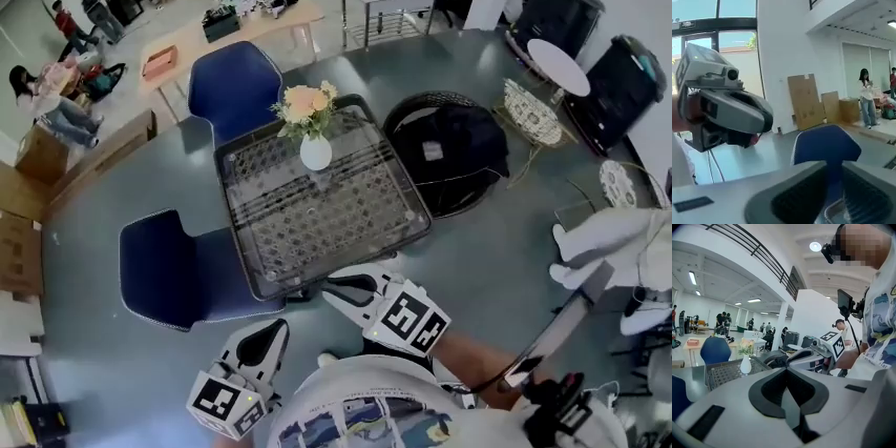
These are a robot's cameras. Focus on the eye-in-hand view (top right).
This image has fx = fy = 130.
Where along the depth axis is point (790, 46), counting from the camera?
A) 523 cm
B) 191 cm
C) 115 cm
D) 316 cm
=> D
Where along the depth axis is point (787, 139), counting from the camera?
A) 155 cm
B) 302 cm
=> B
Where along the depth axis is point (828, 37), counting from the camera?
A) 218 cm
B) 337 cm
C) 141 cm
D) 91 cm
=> B
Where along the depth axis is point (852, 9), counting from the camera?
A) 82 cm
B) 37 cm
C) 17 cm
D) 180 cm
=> D
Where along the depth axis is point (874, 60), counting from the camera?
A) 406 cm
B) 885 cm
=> A
